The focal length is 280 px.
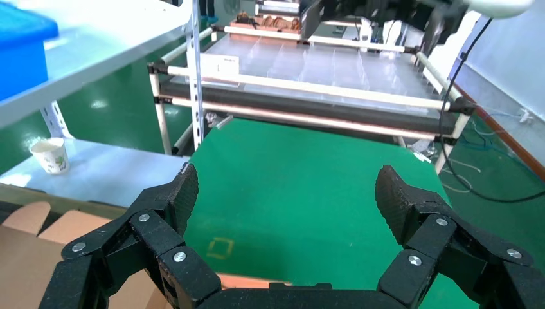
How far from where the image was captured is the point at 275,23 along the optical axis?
1.67 metres

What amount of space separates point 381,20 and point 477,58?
3.55m

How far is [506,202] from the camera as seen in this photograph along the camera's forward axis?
5.971 ft

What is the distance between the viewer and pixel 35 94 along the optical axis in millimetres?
275

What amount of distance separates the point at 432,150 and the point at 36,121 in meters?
2.50

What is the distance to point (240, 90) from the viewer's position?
1023mm

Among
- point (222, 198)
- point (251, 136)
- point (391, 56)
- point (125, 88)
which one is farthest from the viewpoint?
point (125, 88)

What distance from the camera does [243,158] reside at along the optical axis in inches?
25.90

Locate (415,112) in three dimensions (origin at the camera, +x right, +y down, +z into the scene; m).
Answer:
(0.490, -0.157, 0.959)

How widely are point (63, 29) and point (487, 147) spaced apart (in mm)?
2896

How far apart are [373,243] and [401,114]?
60.0cm

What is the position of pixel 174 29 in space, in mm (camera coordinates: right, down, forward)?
(-180, -235, 508)

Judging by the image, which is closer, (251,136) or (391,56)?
(251,136)

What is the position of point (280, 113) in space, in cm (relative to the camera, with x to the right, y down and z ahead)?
(2.6, -15.6, 98.7)

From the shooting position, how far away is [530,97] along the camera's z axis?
2.25 m

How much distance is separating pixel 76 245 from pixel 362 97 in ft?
3.05

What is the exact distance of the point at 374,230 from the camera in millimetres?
519

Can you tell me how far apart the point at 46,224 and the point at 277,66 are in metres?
0.94

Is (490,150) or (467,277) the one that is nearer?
(467,277)

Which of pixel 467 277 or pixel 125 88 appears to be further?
pixel 125 88

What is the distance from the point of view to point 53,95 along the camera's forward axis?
0.973 ft

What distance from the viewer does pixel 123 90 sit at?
2625 mm

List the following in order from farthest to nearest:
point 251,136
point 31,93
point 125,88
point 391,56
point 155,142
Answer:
point 125,88
point 155,142
point 391,56
point 251,136
point 31,93
